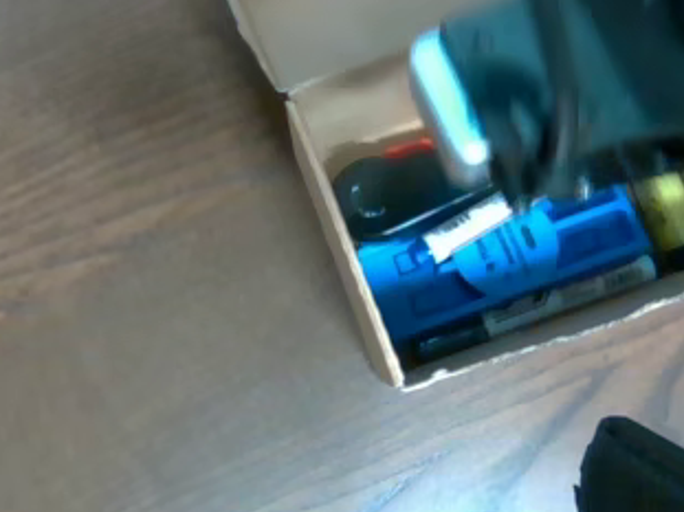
Prompt: Check which of the point at (645, 504) and the point at (641, 141) is farther from the camera.
Response: the point at (641, 141)

Prompt: Depth of the point at (368, 385) from the viewer (meters)?
Response: roughly 0.397 m

Prompt: In three-dimensional space, how far apart are the point at (674, 106) and the point at (368, 385) (meters)?
Response: roughly 0.229 m

